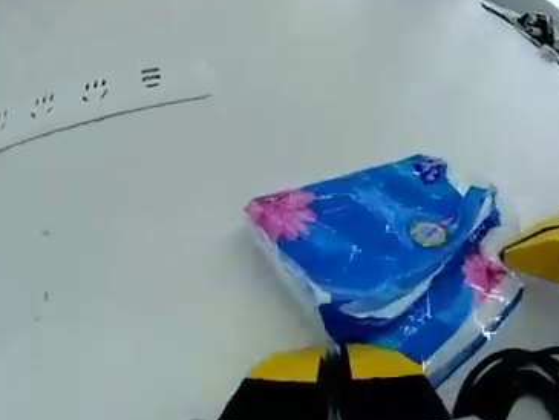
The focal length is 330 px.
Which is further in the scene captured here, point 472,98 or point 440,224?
point 472,98

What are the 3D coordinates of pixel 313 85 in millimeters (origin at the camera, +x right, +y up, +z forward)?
(23, 93, 227)

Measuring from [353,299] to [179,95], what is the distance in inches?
6.45

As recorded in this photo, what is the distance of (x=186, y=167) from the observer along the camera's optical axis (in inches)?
6.45

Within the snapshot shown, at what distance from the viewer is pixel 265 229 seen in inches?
5.14

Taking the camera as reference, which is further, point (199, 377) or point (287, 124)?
point (287, 124)

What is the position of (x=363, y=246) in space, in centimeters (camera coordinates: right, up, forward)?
(3.3, -1.5, 12.6)

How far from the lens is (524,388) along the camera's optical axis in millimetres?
108

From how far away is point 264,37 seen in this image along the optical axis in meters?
0.26

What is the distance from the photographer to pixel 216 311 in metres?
0.12

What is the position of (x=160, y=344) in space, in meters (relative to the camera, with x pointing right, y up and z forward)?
(-0.049, -0.052, 0.113)

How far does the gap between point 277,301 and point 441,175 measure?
108 millimetres

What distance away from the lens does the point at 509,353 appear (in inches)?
4.78

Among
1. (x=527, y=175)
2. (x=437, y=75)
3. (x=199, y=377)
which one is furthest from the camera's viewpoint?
(x=437, y=75)

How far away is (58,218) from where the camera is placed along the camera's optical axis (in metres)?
0.13

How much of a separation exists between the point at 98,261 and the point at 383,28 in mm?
381

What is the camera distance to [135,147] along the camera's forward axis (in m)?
0.17

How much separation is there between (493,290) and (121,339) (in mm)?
181

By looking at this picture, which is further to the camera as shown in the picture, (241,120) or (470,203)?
(241,120)

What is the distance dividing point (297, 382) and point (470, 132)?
24.9cm

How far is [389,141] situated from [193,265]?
5.85 inches

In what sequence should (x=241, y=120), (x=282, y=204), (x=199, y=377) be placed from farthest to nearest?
(x=241, y=120)
(x=282, y=204)
(x=199, y=377)

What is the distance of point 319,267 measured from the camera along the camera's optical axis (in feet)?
0.39
